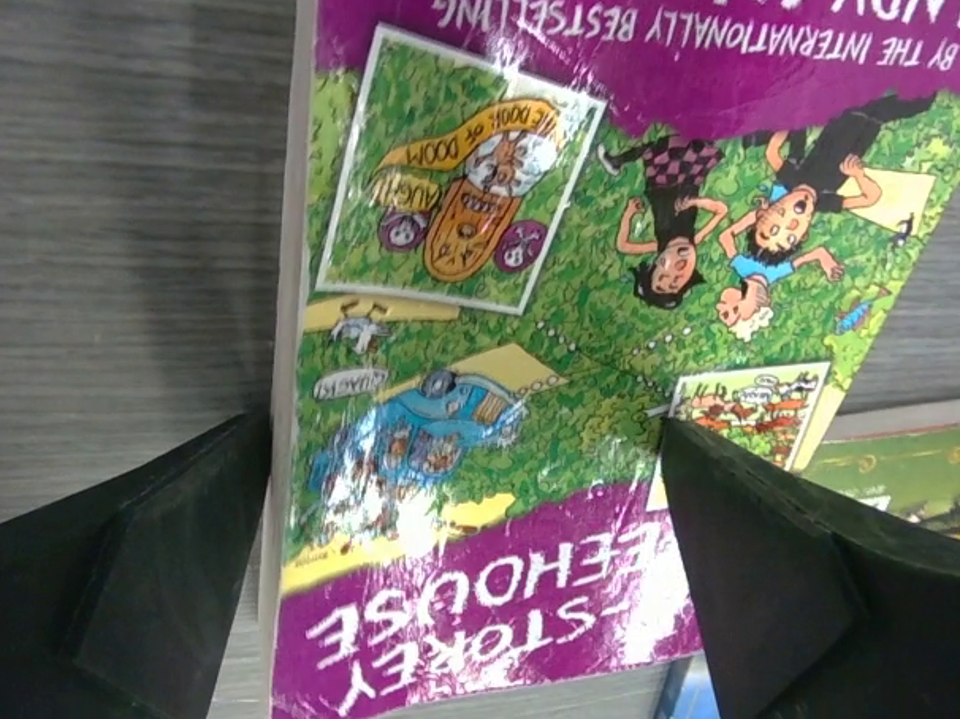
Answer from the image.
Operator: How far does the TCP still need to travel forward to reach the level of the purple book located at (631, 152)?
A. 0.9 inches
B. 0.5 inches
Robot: B
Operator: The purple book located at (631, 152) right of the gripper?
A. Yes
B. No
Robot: A
